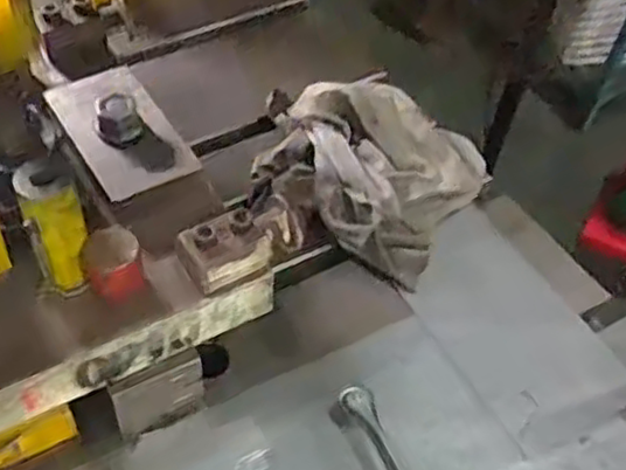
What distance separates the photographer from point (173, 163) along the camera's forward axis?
25.70 inches

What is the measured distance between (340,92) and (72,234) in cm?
38.9

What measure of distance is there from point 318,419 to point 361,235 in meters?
0.20

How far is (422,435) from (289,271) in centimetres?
20.9

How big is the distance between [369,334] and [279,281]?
101 millimetres

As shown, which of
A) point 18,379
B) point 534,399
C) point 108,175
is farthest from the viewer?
point 534,399

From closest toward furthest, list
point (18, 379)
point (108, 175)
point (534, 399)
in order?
point (18, 379) → point (108, 175) → point (534, 399)

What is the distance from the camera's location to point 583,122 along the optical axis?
278.2 cm

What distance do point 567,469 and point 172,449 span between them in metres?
0.33

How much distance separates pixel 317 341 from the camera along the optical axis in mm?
751

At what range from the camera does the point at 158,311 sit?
0.59 metres

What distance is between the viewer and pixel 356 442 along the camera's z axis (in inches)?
25.91

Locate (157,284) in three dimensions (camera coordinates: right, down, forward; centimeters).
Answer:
(-11.9, 3.8, 59.2)

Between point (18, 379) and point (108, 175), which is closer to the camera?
point (18, 379)

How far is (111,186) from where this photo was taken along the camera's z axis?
0.64 metres

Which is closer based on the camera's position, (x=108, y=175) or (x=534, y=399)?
(x=108, y=175)

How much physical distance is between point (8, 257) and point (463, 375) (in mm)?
401

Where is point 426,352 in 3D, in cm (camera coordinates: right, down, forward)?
(10.1, 10.8, 71.9)

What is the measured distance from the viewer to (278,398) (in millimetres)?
683

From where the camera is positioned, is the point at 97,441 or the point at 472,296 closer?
the point at 97,441

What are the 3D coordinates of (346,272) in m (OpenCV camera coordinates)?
(0.030, 0.038, 0.768)

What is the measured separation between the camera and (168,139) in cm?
67.0

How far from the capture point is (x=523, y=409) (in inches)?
27.61
